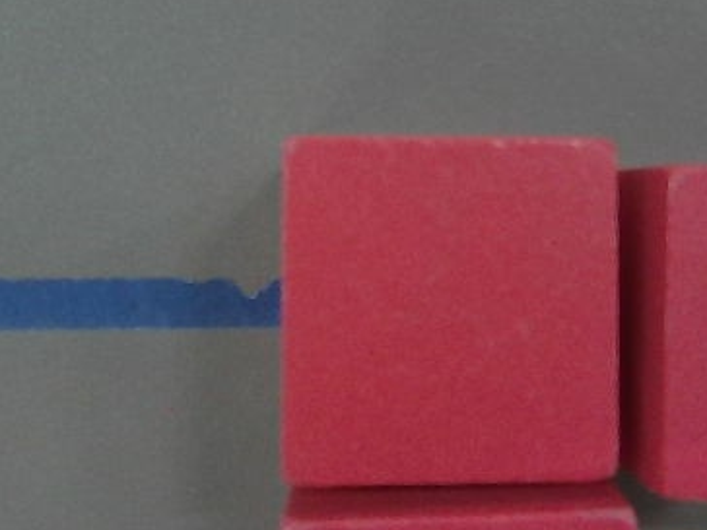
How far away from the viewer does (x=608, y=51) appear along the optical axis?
17.8 cm

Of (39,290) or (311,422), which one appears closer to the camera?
(311,422)

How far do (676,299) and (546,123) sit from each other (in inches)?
2.38

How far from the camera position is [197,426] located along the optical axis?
181mm

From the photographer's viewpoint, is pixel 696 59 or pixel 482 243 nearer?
pixel 482 243

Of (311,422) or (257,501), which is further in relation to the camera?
(257,501)

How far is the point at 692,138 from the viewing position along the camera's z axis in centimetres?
17.9

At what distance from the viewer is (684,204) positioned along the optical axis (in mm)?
129

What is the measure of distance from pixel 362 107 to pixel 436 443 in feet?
0.247

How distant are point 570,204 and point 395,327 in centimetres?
3.1

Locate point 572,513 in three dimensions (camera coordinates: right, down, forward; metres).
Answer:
(0.031, 0.035, 0.130)

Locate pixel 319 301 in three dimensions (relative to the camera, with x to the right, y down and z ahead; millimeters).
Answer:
(-5, 5, 129)

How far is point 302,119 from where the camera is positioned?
0.178 meters

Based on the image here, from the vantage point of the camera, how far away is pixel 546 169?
0.129 m

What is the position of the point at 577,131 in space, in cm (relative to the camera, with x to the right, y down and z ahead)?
(4.5, -2.7, 17.9)

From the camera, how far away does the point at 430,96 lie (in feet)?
0.586

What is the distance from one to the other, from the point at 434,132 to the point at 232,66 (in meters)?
0.042

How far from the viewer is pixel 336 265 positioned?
0.129 meters

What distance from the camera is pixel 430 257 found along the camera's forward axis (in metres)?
0.129

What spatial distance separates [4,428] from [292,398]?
0.256 feet

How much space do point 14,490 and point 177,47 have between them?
9.2 cm
